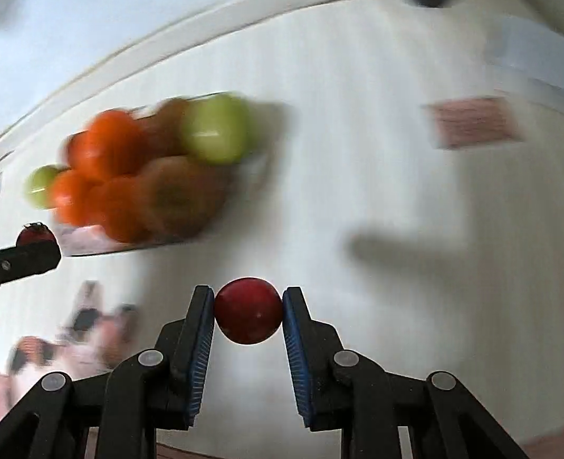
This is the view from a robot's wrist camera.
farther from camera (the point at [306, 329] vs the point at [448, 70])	the point at [448, 70]
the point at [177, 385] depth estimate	6.8 centimeters
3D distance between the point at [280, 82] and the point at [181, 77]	15.2 centimeters
